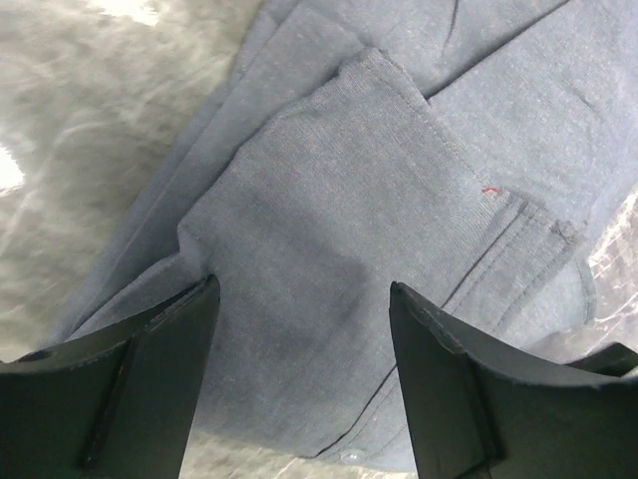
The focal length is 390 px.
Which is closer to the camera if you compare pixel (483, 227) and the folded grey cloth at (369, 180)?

folded grey cloth at (369, 180)

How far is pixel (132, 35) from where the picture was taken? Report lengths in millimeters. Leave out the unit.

115

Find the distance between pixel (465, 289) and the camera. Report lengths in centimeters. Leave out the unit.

18.4

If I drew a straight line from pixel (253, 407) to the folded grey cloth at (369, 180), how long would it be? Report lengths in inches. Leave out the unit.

4.2

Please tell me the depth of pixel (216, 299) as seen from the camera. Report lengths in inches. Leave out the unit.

5.7

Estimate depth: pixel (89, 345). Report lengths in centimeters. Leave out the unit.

8.2

